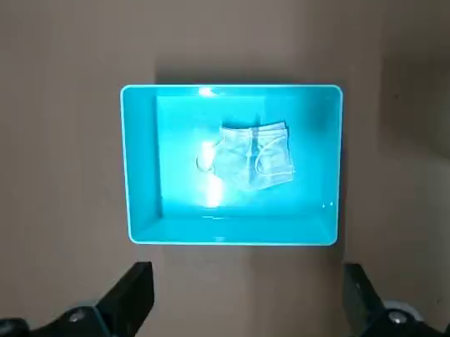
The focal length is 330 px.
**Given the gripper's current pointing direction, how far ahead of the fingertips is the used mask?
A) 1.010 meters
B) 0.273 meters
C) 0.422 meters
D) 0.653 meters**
C) 0.422 meters

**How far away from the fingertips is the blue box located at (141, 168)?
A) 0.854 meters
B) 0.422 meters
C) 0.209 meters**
B) 0.422 meters

